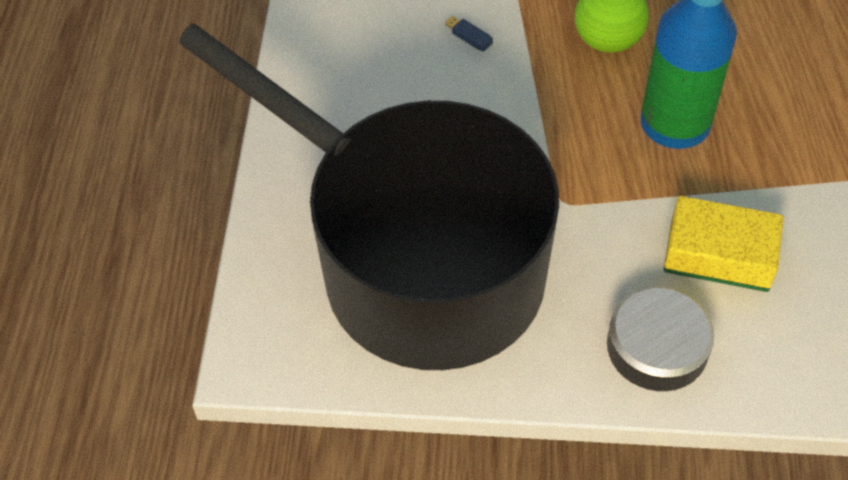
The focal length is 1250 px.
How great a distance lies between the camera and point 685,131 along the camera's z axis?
1.144 m

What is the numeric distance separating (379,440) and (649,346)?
75.6 cm

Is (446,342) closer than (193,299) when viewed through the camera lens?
Yes

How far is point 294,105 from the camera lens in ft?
3.420

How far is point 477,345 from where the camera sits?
1.015 metres

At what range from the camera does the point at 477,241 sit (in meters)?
1.107

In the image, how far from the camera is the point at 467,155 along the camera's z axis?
1.103 metres

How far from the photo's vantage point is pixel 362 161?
1080mm

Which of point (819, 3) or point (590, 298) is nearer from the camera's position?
point (590, 298)

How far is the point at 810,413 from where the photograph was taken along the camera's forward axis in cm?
101.3

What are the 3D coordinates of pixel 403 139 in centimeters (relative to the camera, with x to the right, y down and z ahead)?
(-1.8, -8.7, 108.5)

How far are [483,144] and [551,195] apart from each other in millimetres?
95

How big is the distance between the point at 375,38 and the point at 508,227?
265 millimetres

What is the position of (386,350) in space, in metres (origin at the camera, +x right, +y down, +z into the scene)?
(-0.031, 0.091, 1.029)

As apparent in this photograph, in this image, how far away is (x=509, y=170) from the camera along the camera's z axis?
3.561 feet

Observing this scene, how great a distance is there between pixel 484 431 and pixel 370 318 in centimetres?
13.8

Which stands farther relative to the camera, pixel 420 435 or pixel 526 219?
pixel 420 435

